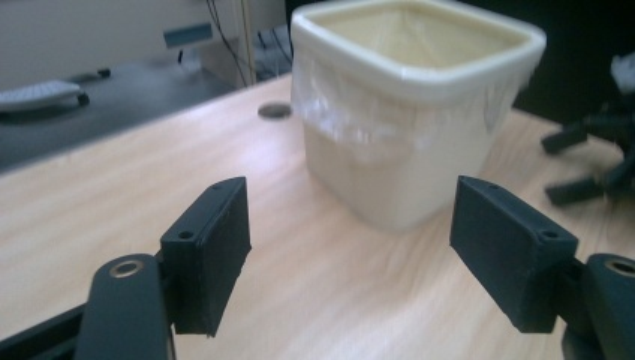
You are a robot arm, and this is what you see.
Say the depth of the surface at x=199, y=14.
A: 30.0 cm
B: 296.3 cm
C: 138.1 cm
D: 64.3 cm
C
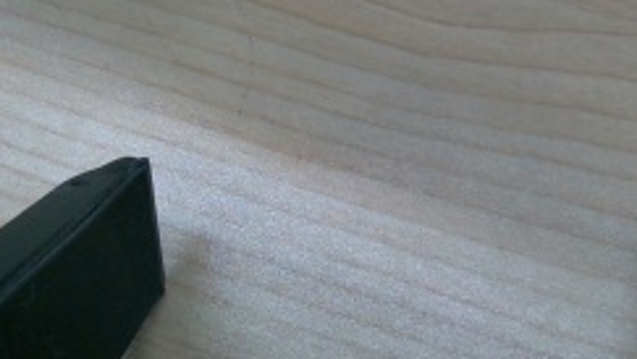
Say the depth of the surface at x=226, y=14.
A: 5.9 cm
B: 1.2 cm
C: 13.1 cm
D: 2.7 cm
C
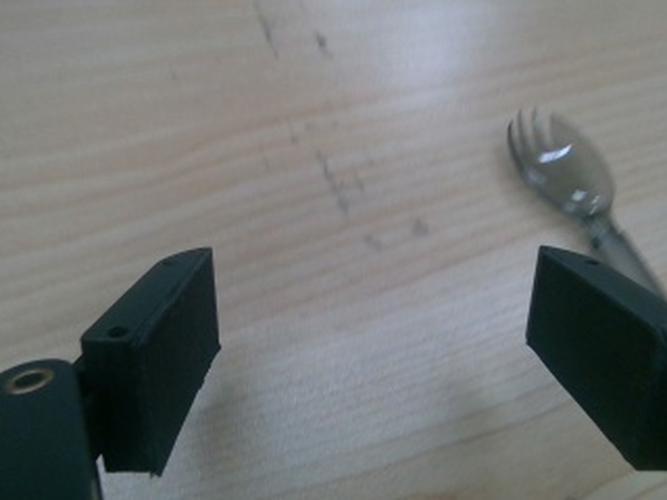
Say the depth of the surface at x=409, y=32.
A: 11.4 cm
B: 21.4 cm
B
